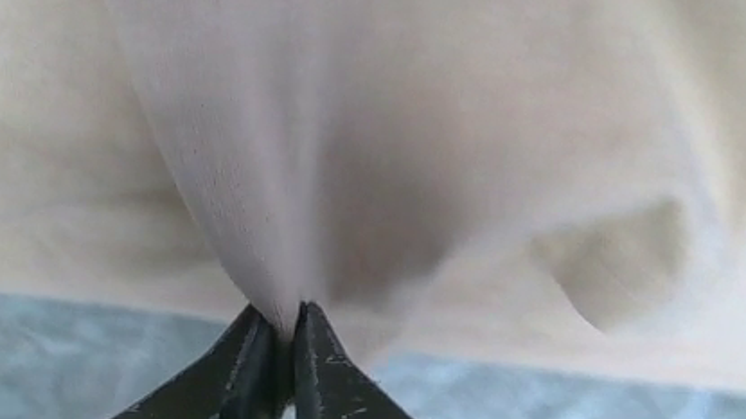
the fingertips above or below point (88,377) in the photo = above
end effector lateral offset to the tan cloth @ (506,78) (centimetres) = 5 right
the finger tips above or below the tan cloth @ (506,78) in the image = below
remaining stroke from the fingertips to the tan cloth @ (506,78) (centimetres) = 4
